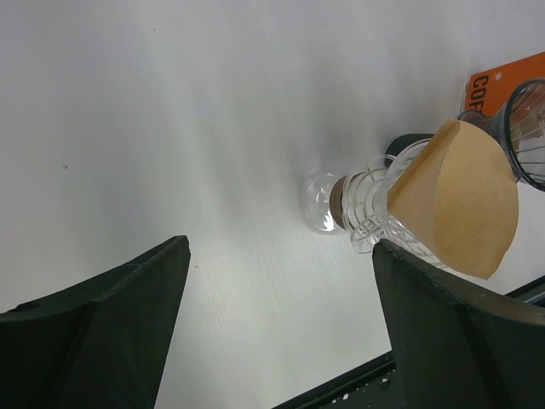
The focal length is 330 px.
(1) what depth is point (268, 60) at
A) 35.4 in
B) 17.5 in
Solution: B
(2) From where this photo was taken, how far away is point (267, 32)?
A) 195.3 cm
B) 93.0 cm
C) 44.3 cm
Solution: C
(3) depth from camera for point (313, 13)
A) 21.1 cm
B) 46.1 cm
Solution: B
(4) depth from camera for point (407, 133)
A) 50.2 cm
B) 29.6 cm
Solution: A
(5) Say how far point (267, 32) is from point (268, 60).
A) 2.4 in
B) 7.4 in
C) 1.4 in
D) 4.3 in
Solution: C
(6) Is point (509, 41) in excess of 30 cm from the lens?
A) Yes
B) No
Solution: A
